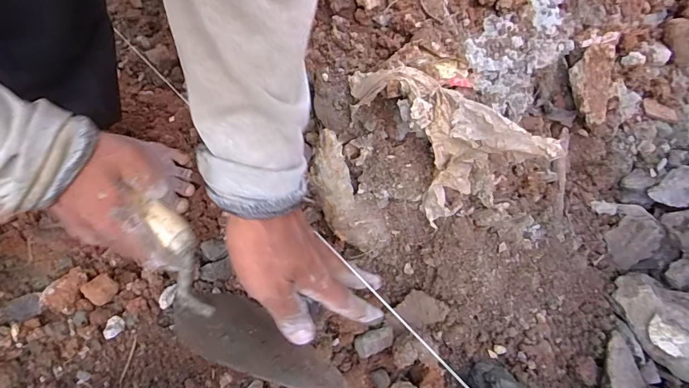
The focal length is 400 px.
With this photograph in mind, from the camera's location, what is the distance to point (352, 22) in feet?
1.487

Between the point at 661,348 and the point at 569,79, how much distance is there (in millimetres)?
342

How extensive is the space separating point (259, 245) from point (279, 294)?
0.037 metres

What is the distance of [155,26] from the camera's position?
692 mm

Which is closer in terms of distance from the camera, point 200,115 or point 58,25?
point 200,115

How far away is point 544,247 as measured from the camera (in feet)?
1.728

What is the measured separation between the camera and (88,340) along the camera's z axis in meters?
0.418

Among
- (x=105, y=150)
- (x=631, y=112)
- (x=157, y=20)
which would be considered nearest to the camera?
(x=105, y=150)

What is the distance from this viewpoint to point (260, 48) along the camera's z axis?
0.748ft

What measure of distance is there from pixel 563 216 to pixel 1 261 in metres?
0.686

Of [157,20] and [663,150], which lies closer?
[663,150]

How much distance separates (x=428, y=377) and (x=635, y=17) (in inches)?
22.06

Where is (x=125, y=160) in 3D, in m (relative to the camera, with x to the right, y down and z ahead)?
(-0.165, -0.025, 0.303)

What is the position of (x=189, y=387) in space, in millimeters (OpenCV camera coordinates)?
(-160, 199, 417)

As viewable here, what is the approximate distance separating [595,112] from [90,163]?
552mm

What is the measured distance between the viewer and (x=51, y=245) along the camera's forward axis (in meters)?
0.484

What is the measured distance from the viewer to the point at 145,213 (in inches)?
12.82

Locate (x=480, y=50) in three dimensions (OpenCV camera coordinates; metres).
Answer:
(0.156, -0.164, 0.462)

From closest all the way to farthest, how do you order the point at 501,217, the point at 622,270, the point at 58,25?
the point at 58,25 < the point at 501,217 < the point at 622,270

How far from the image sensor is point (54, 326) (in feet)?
1.380

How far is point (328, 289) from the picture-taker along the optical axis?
0.309 metres

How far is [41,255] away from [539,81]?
671mm

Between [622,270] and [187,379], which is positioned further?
[622,270]
